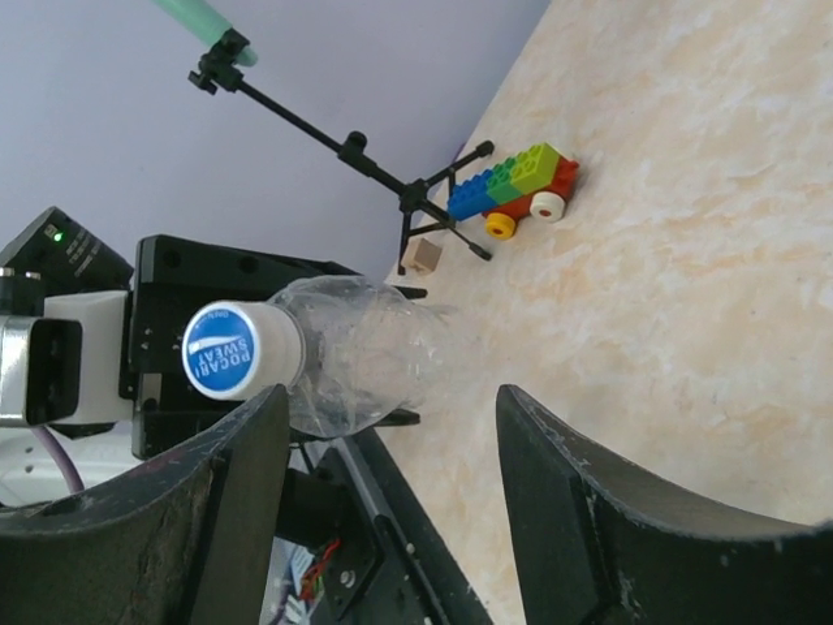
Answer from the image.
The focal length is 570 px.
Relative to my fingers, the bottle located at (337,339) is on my left.
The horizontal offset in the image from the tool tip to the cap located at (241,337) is 0.045 m to the left.
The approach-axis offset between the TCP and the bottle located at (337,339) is 0.043 m.
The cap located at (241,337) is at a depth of 0.165 m.
